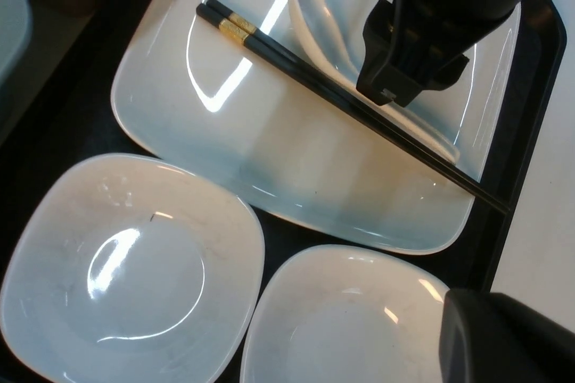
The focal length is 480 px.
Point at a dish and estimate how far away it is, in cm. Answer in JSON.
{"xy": [130, 290], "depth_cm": 26.9}
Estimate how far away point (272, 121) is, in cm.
31.0
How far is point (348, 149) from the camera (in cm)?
31.5
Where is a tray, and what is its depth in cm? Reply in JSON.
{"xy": [68, 131], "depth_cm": 28.7}
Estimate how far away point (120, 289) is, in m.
0.268
